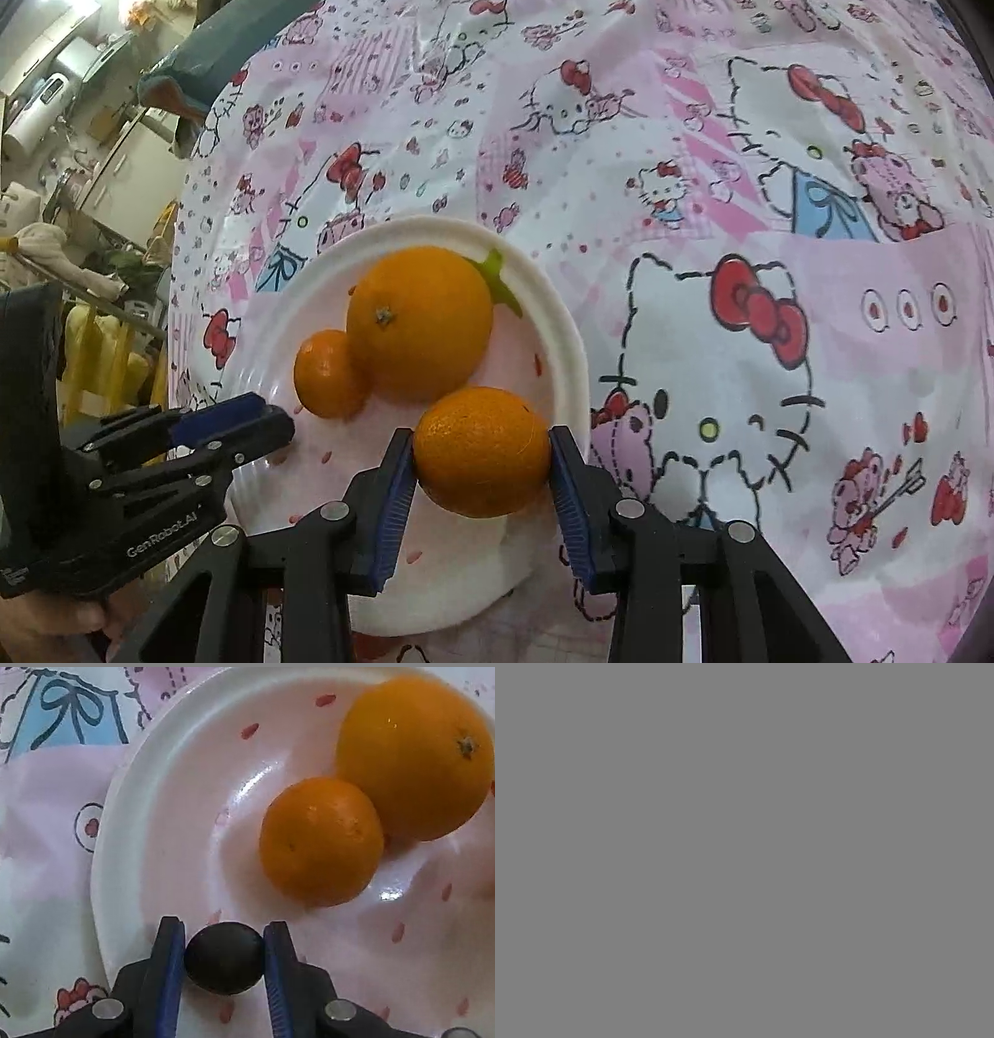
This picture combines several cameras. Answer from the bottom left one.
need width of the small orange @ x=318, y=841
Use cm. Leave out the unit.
4
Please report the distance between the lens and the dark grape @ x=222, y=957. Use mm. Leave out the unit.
113
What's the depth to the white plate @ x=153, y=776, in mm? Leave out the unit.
140
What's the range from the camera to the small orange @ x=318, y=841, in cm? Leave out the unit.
12
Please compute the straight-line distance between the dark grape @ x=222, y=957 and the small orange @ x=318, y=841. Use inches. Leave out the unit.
2
